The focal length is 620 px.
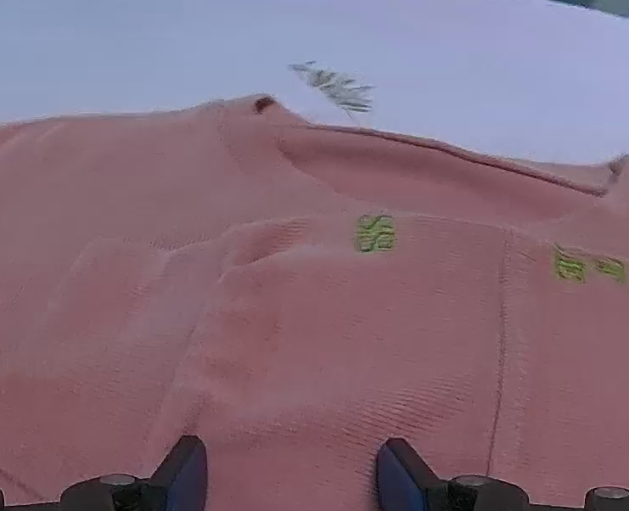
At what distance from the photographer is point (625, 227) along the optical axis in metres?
0.23

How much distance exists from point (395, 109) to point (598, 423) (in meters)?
0.18

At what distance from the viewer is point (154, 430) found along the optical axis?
6.15 inches

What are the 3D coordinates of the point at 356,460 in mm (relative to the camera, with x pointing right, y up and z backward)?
(11, -51, -152)

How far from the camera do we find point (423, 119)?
284mm

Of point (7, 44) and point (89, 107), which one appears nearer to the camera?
point (89, 107)

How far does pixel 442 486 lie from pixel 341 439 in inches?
2.26

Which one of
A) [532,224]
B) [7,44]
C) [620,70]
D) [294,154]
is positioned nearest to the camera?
[532,224]

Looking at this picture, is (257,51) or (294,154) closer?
(294,154)

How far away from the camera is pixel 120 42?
1.177 ft

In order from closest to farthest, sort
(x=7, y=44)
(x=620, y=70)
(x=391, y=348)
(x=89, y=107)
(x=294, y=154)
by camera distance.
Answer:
(x=391, y=348)
(x=294, y=154)
(x=89, y=107)
(x=620, y=70)
(x=7, y=44)

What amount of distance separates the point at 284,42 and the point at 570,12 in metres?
0.21

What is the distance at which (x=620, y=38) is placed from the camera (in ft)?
1.20

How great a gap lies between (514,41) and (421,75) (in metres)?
0.09

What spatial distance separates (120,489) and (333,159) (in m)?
0.18

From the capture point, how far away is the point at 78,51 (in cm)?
35.1

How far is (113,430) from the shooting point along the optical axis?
0.510ft

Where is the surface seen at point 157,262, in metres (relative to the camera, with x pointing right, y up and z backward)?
(-0.052, -0.002, -0.205)

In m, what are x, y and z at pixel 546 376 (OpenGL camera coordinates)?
(0.067, -0.034, -0.173)

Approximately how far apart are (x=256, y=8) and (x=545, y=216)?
254 mm

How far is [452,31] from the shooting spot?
364mm

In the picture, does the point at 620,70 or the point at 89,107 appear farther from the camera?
the point at 620,70

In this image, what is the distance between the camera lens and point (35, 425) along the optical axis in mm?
155
